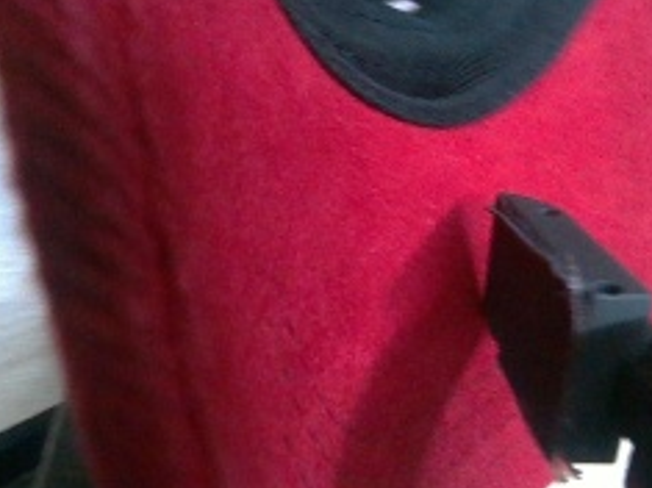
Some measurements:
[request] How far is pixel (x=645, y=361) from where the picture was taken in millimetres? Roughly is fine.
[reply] about 69 mm
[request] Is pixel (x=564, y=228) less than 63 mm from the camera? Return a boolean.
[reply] false
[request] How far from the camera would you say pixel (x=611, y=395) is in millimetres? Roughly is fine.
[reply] about 73 mm
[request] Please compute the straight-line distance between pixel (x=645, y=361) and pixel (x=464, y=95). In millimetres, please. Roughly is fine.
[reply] about 79 mm
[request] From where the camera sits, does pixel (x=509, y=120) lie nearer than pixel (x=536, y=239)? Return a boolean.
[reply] false
